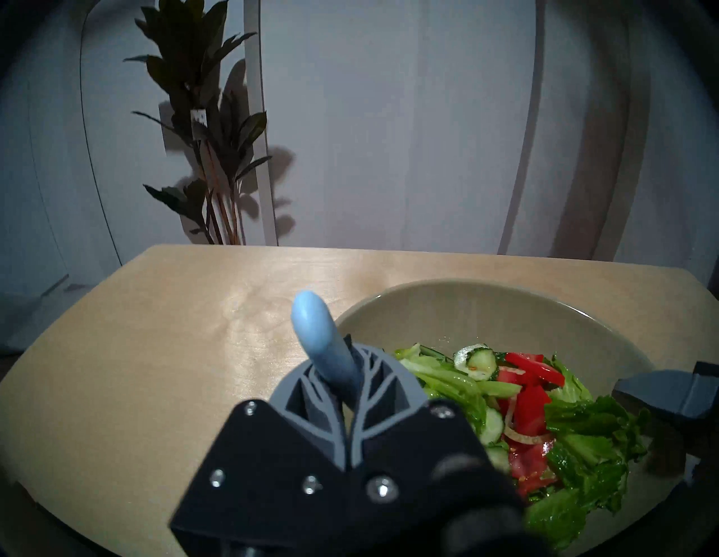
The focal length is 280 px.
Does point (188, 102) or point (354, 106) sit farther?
point (354, 106)

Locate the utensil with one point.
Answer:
(326,349)

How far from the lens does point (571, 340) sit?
18.6 cm

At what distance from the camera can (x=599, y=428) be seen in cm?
10.6

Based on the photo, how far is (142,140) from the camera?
1340mm

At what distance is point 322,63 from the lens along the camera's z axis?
1215mm

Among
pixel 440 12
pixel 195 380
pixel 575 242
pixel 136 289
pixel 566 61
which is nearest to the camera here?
pixel 195 380

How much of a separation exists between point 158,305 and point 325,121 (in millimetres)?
1317

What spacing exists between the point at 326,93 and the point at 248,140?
1.514 ft

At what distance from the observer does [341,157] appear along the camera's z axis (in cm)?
143.1

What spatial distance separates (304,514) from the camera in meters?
0.046

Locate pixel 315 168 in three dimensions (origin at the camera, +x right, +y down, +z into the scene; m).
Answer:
(-0.202, -0.594, 1.469)

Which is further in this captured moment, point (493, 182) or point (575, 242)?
point (575, 242)

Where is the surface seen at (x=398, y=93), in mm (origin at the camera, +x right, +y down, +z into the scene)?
(226, -896, 1251)

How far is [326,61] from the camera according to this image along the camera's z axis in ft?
3.970

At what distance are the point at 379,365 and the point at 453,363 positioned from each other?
0.370 feet

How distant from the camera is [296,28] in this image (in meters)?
1.136

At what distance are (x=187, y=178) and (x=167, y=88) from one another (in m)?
0.504
